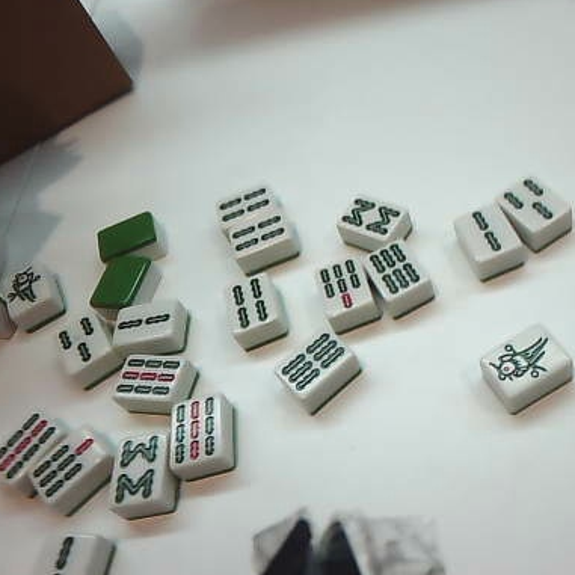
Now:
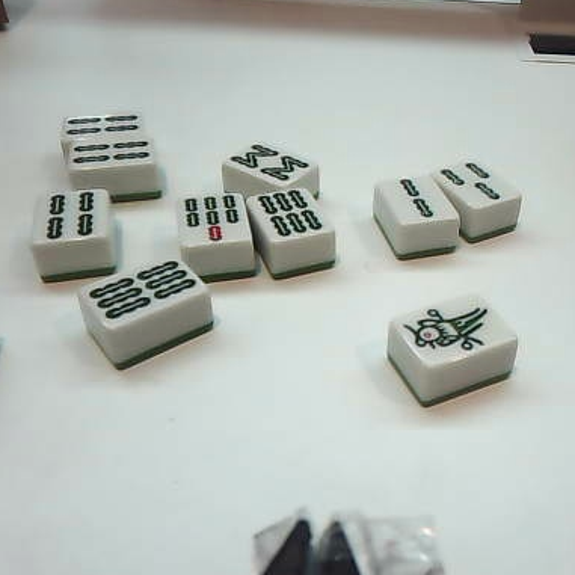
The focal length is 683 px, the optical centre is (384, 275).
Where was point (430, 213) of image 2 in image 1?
[499, 246]
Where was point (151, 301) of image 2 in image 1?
[320, 370]
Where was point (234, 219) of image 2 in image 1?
[357, 284]
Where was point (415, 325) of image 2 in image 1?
[497, 361]
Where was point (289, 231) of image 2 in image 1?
[397, 288]
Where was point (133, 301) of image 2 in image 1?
[309, 372]
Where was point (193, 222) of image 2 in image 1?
[330, 293]
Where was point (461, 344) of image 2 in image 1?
[530, 373]
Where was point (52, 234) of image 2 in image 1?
[243, 323]
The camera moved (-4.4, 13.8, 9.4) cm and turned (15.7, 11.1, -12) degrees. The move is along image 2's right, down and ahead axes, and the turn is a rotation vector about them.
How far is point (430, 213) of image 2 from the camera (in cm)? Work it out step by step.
In image 1: (499, 246)
Lens distortion: small
Without the rotation = (499, 246) rotated by (-15.7, -11.1, 12) degrees = (351, 446)
Parallax in y = 446 − 213 = 233 px
Pixels from centre = 446 − 275 = 171 px
Depth = (focal length × move down − pixels from centre × move ahead) / parallax = (683 × 13.8 − 171 × 9.4) / 233 = (9425.4 − 1607.4) / 233 = 7818 / 233 = 33.6 cm
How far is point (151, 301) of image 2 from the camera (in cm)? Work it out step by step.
In image 1: (320, 370)
Lens distortion: small
Without the rotation = (320, 370) rotated by (-15.7, -11.1, 12) degrees = (129, 549)
Parallax in y = 549 − 301 = 248 px
Pixels from centre = 549 − 275 = 274 px
Depth = (focal length × move down − pixels from centre × move ahead) / parallax = (683 × 13.8 − 274 × 9.4) / 248 = (9425.4 − 2575.6) / 248 = 6849.8 / 248 = 27.6 cm
